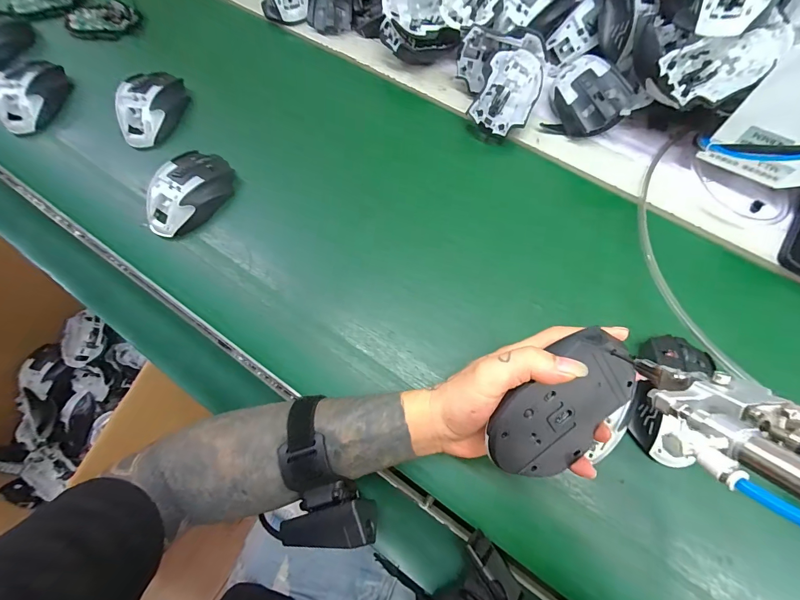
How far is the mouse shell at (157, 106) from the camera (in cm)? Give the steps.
Edge pixels: (151, 72), (151, 149)
Physical size ≈ 10.2 cm
Size in pixels = 149 - 72 = 77 px
Focal length ≈ 350 px
Distance = focal length · physical size / size in pixels = 350 · 10.2 / 77 = 46.4 cm
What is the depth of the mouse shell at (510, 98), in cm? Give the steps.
Edge pixels: (529, 51), (490, 134)
Physical size ≈ 11.4 cm
Size in pixels = √((529 - 490)² + (134 - 51)²) = 92 px
Distance = focal length · physical size / size in pixels = 350 · 11.4 / 92 = 43.4 cm
